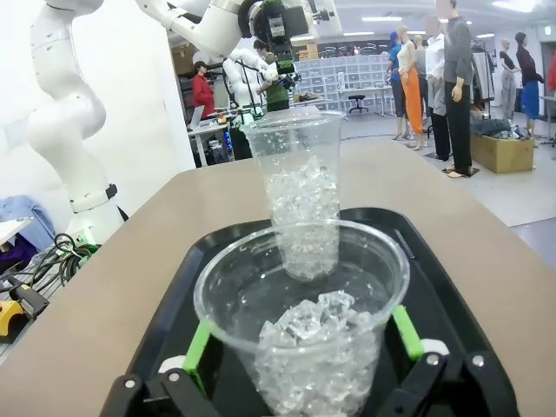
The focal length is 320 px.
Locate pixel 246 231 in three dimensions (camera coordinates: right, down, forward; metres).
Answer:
(-0.033, 0.016, 0.399)

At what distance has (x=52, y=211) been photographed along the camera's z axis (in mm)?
1920

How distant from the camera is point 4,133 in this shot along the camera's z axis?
167.9cm

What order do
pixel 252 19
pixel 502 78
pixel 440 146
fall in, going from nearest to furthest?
pixel 252 19 → pixel 440 146 → pixel 502 78

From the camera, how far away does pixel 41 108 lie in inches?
19.71

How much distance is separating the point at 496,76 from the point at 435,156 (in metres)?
2.42

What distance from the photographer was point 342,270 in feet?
0.53

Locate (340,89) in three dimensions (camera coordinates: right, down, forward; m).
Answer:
(1.208, -2.306, 5.237)

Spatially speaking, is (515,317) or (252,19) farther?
(252,19)

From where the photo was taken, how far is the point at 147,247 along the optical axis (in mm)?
431

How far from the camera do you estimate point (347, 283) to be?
6.21 inches

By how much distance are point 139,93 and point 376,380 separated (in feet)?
5.91

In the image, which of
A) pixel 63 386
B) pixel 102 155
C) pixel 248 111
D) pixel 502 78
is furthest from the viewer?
pixel 502 78

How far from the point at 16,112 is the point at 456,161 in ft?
12.51

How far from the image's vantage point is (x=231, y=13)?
0.53 meters

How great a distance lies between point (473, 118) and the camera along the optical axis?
10.161ft

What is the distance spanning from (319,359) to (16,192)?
2.65 meters

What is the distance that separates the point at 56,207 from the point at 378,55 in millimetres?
5396

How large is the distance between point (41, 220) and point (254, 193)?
207.0 cm

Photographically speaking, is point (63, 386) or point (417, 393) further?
point (63, 386)

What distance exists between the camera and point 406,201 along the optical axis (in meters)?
0.40

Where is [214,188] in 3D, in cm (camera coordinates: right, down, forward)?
(-11.6, -6.0, 62.6)

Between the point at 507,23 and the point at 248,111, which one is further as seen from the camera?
the point at 507,23
